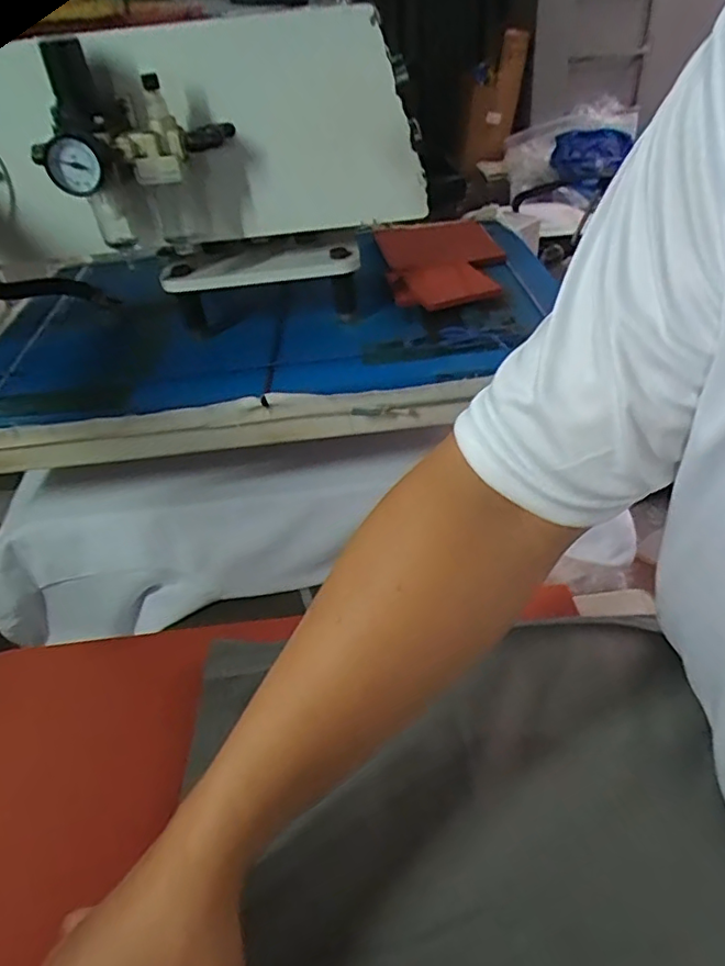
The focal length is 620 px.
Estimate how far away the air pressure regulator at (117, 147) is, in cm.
48.9
